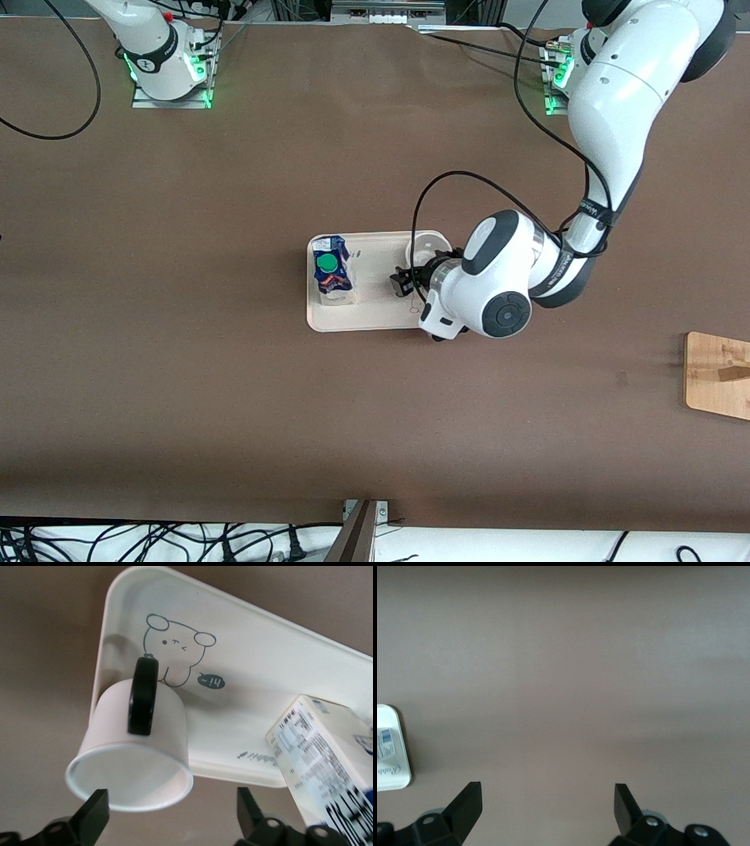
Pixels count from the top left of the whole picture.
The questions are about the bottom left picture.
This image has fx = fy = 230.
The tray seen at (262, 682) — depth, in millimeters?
225 mm

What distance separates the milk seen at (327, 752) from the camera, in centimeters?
20.1 cm

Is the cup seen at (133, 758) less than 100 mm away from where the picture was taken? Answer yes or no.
No

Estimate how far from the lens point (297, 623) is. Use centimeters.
18.6 cm

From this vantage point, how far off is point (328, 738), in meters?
0.201 m

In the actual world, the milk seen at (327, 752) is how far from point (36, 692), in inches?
11.0 in

